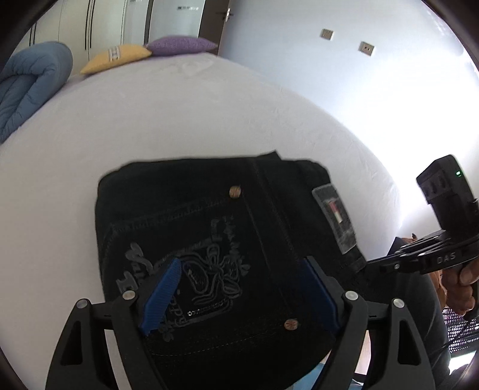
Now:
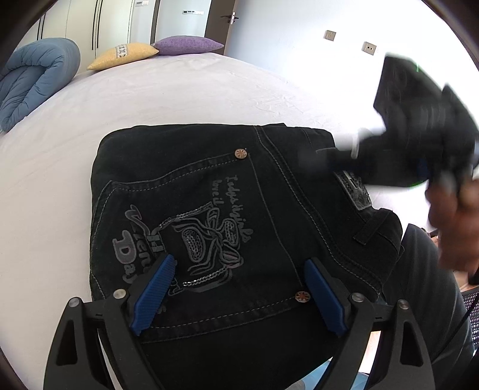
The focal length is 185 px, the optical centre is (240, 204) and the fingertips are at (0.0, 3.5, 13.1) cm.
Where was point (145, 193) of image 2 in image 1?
[145, 231]
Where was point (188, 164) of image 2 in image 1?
[185, 204]
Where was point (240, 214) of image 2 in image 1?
[239, 252]
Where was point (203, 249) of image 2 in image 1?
[205, 282]
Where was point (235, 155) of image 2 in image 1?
[229, 194]
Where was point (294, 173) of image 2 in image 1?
[286, 212]
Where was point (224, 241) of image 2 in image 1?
[225, 275]
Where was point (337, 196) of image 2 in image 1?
[326, 237]
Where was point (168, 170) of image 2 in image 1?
[166, 208]
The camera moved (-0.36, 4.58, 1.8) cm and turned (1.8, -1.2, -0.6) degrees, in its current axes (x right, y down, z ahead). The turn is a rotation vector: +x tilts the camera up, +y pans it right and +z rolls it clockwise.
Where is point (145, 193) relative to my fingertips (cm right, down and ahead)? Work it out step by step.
Same point in image 1: (145, 231)
Lens distortion: too large to triangulate
Depth by eye ≈ 13.5 cm
Right of the camera ≈ -7.7 cm
Down from the camera ≈ -0.9 cm
Offset = (right, down, depth) − fingertips = (-7.7, -0.9, 13.5) − (0.0, 3.5, 13.1) = (-7.7, -4.4, 0.4) cm
Between the fingers? no
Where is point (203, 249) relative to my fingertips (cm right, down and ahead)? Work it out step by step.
Same point in image 1: (205, 282)
Lens distortion: too large to triangulate
Depth by eye ≈ 12.3 cm
Right of the camera = (x − centre x) × depth / focal length = (203 − 240) × 12.3 / 185 = -2.5 cm
Down from the camera = (y − centre y) × depth / focal length = (249 − 204) × 12.3 / 185 = 3.0 cm
Offset = (right, down, depth) − fingertips = (-2.5, 3.0, 12.3) − (0.0, 3.5, 13.1) = (-2.5, -0.5, -0.8) cm
Between the fingers? maybe
